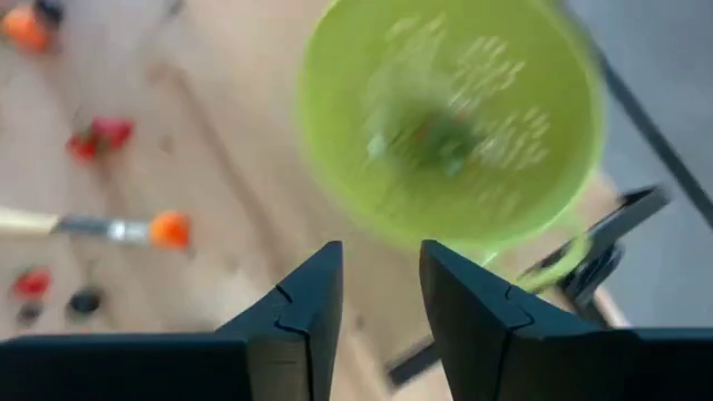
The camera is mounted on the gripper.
**Horizontally in the photo, is the path from the red strawberry at (30, 285) to the green colander to the right or to the left?**
Right.

**In the image, is the red strawberry at (30, 285) up or down from the green colander?**
Down.

